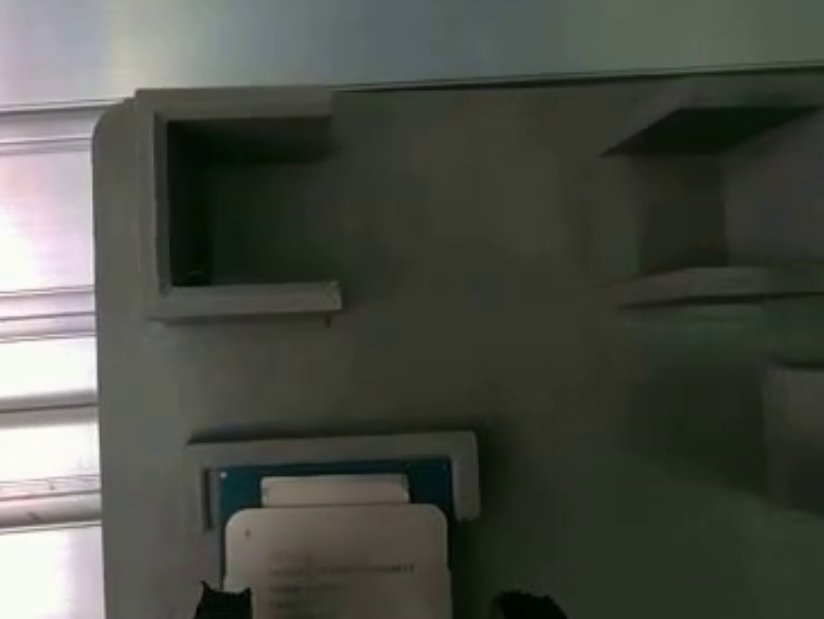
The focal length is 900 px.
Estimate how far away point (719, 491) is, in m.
0.19
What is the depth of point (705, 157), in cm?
19.2
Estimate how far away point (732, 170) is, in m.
0.19
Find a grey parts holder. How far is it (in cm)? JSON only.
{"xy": [732, 195], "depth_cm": 18.9}
